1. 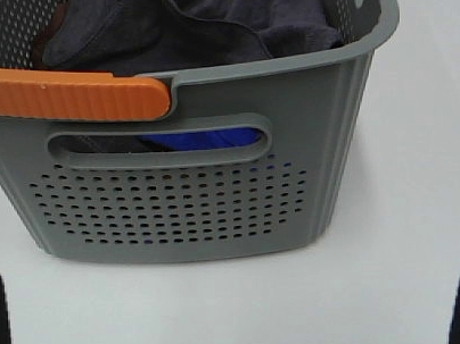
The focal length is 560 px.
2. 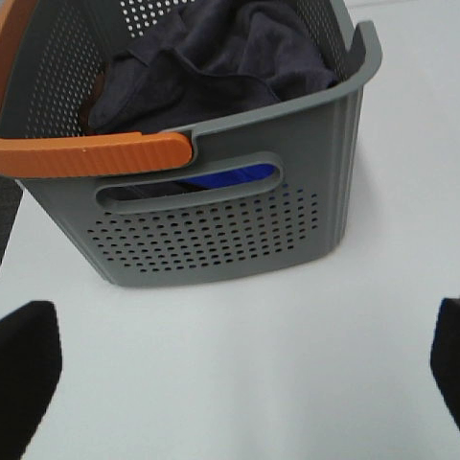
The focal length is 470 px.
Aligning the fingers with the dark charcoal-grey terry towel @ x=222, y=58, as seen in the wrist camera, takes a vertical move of 1.7 inches up.
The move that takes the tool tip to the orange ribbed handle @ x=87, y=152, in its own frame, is 3.4 inches left, 0.3 inches up and 6.2 inches forward.
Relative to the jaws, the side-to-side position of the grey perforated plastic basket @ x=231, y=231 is 0.3 inches left.
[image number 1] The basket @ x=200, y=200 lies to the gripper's left.
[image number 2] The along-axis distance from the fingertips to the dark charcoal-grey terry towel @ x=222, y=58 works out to 16.7 inches.
